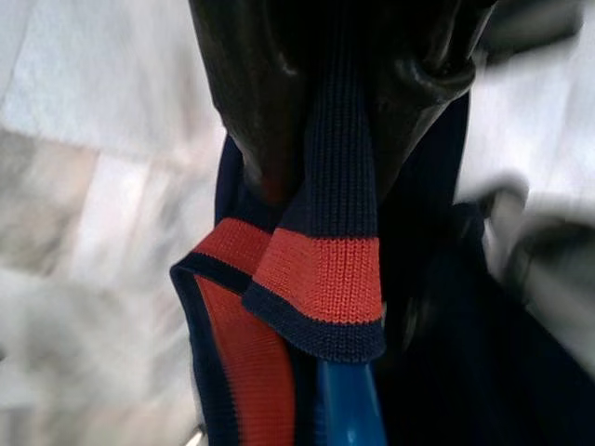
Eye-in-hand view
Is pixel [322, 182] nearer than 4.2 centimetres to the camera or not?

no

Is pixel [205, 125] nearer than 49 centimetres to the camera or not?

no

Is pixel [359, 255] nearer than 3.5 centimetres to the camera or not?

no

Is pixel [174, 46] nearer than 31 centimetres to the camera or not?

no

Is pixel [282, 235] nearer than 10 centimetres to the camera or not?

yes

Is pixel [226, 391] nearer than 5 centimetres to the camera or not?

no

